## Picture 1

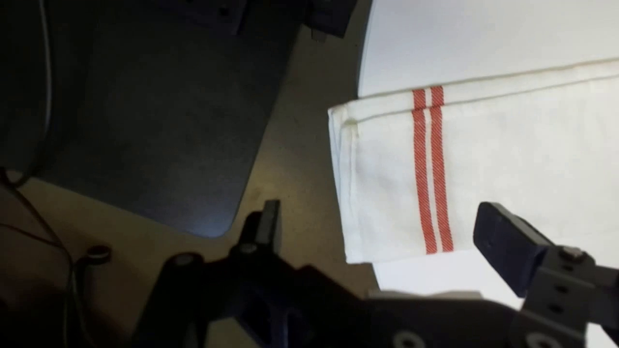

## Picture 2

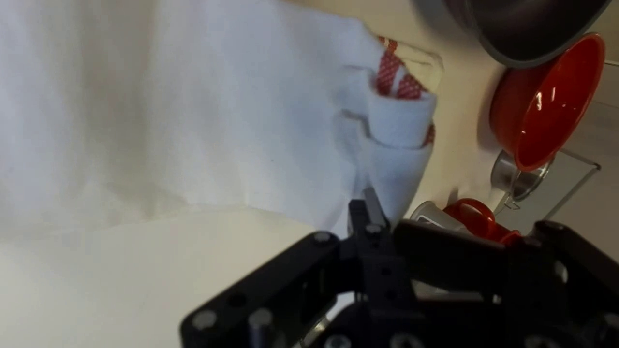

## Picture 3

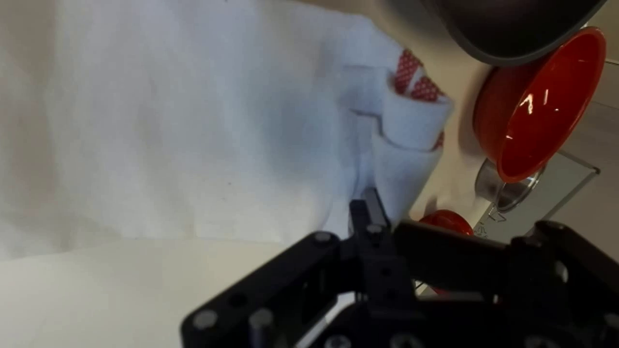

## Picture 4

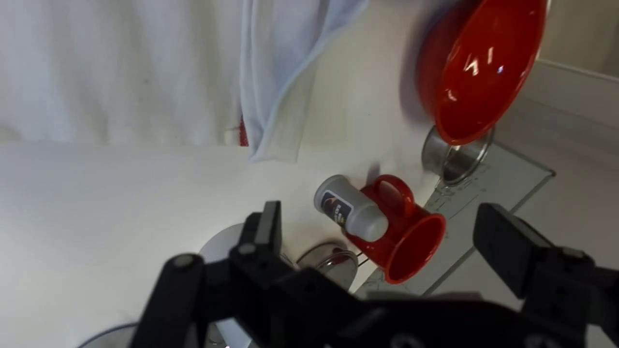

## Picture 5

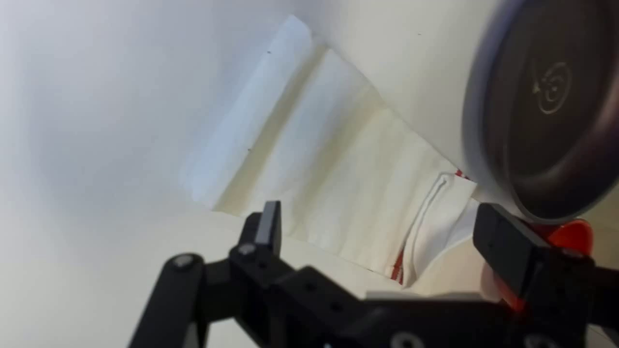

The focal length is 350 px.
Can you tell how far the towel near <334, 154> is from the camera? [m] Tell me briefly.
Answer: 0.303 m or so.
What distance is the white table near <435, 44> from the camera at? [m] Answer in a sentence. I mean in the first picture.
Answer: I'd estimate 0.272 m.
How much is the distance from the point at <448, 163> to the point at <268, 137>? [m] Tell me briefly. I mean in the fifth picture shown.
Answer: Approximately 0.209 m.
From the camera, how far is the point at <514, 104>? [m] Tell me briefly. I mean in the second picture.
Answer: Depth: 0.392 m.
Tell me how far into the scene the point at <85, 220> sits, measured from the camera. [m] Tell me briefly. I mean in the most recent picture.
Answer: 0.233 m.
